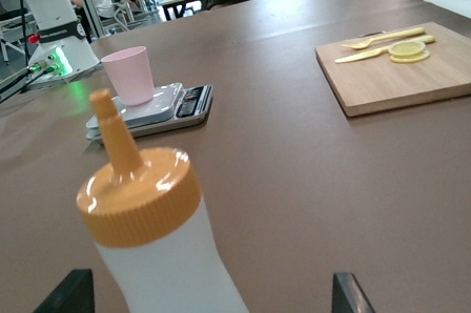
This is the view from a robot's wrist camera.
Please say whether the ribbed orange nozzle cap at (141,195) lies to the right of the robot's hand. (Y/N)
N
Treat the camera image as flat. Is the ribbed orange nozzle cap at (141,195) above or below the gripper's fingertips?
above
